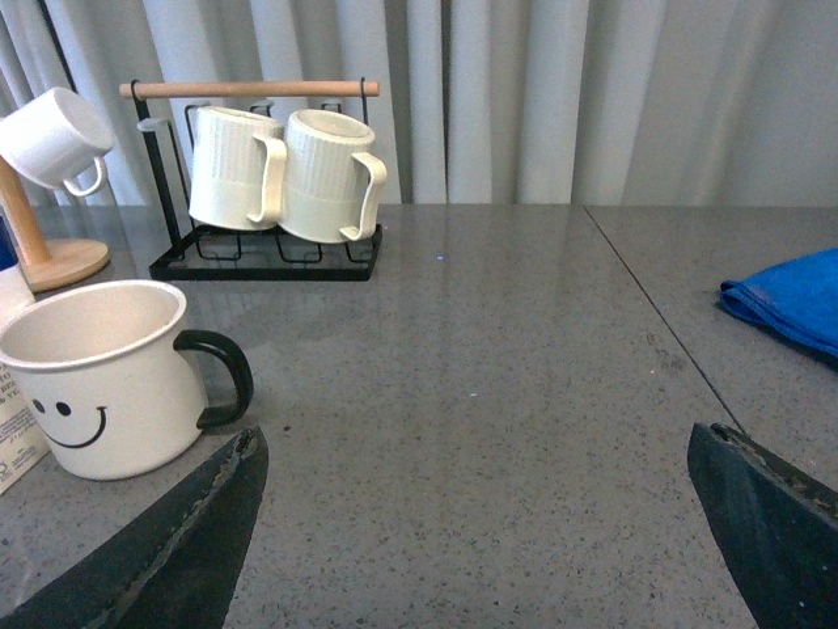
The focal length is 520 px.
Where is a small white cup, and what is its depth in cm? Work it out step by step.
Position in the image: (240, 150)
Opposite edges: (233, 228), (243, 112)
Span in the image = √((243 - 233)² + (228 - 112)²) = 116 px
True span ≈ 10.1 cm
Distance from the camera = focal length × true span / span in the image = 520 × 10.1 / 116 = 45.3 cm
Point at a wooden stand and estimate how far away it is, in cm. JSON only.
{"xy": [56, 262], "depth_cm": 55.1}
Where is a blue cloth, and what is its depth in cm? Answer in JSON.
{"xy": [790, 298], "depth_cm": 42.4}
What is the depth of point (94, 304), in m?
0.32
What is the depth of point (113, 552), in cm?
6.8
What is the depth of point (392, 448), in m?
0.32
